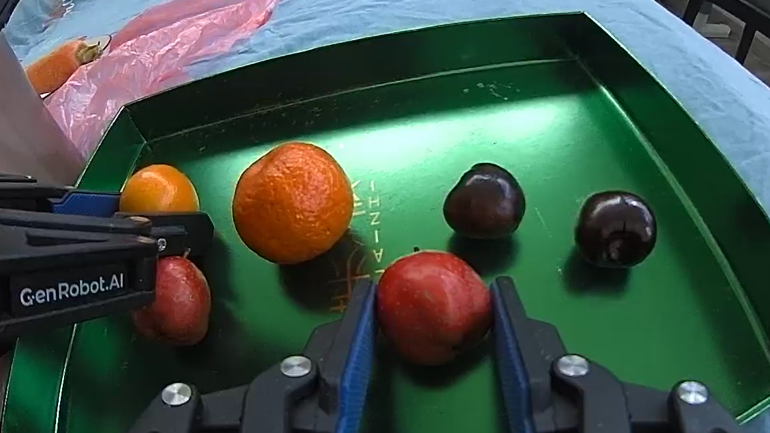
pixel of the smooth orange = (158, 191)
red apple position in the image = (433, 305)
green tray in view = Yes.
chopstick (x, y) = Not in frame.
